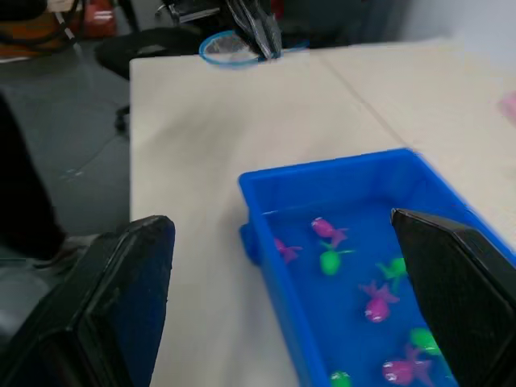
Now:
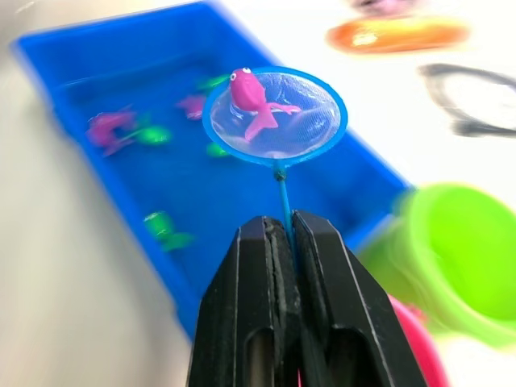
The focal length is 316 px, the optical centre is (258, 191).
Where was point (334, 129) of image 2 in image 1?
out of view
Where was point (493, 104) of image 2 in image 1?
out of view
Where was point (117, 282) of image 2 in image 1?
out of view
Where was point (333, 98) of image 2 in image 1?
out of view
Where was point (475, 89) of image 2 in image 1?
out of view
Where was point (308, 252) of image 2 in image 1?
on the gripper
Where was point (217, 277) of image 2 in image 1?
on the gripper
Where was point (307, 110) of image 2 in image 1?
out of view
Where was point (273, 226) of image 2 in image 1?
on the gripper
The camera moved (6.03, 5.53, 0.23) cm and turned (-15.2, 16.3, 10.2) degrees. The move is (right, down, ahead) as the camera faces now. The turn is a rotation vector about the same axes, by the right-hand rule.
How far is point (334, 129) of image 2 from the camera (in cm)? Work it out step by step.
Same point in image 1: out of view, so can't triangulate
Depth by eye ≈ 15.8 cm
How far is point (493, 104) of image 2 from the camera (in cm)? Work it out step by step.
Same point in image 1: out of view, so can't triangulate
Depth by eye ≈ 44.9 cm
